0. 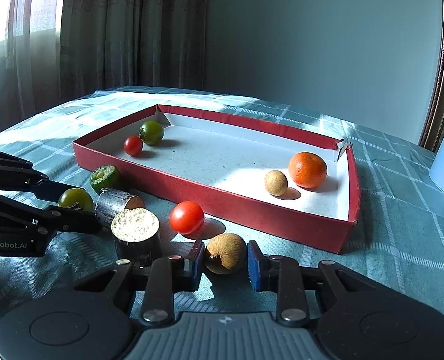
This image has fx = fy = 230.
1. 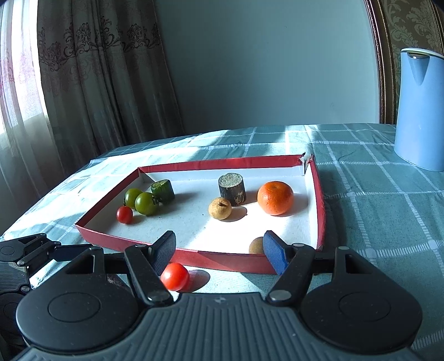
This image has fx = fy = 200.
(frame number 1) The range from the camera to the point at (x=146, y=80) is 1.116 m.
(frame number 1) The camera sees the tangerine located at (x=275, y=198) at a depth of 0.232 m.
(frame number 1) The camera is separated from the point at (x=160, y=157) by 0.521 m.
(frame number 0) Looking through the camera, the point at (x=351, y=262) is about 0.164 m away.
